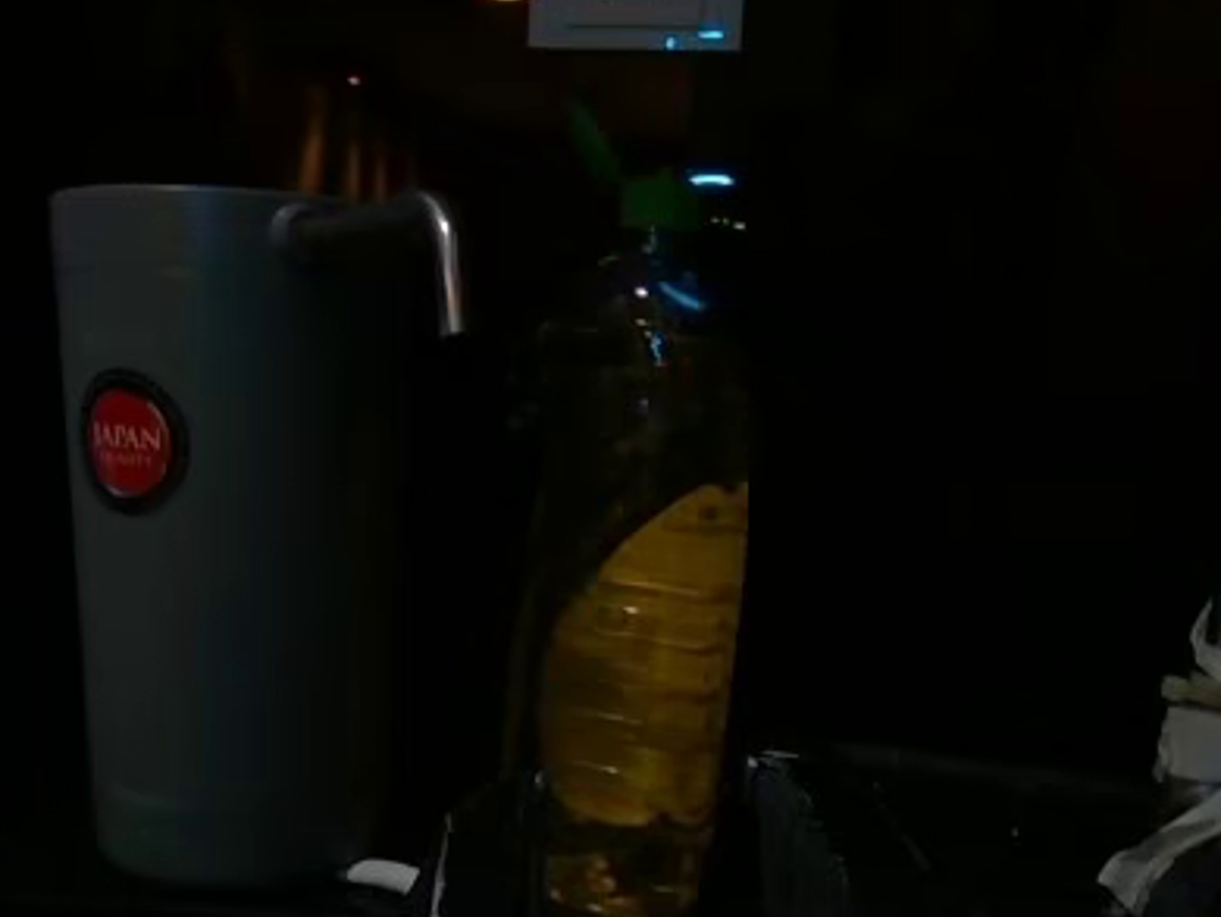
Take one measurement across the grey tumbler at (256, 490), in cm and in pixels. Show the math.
Actual size ~ 22.9 cm
Edges: (256, 192), (256, 884)
Size in the image = 884 - 192 = 692 px
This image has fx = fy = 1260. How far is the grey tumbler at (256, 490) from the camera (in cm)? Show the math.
Depth = focal length * actual size / size in the image = 1260 * 22.9 / 692 = 41.7 cm
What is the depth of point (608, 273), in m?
0.422
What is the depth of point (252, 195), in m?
0.382
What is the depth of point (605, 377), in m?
0.422
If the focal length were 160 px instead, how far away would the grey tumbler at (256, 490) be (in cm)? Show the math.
Depth = focal length * actual size / size in the image = 160 * 22.9 / 692 = 5.3 cm
